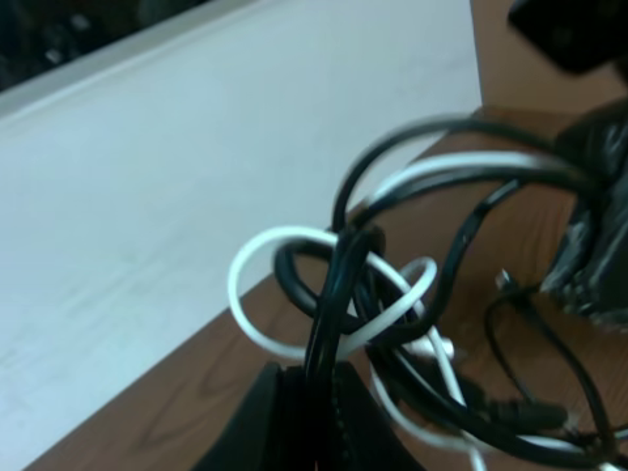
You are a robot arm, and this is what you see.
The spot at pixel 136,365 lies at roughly 0.579 m from the camera.
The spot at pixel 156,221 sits 0.542 m from the camera.
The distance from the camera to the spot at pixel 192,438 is 0.483 m.
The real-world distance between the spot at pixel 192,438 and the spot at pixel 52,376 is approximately 0.192 m.
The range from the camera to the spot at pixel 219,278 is 0.626 m.
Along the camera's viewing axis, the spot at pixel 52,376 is 0.511 m out.
